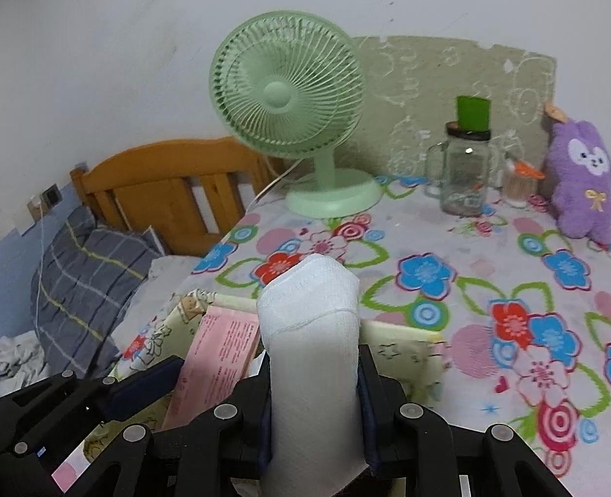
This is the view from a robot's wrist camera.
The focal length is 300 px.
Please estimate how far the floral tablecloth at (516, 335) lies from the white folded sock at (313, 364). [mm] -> 266 millimetres
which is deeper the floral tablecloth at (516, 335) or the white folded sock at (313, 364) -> the floral tablecloth
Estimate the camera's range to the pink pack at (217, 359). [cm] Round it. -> 15 centimetres
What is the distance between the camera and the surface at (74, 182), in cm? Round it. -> 96 centimetres
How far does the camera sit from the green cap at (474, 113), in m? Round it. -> 0.34 metres
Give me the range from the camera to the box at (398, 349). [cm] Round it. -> 17 centimetres
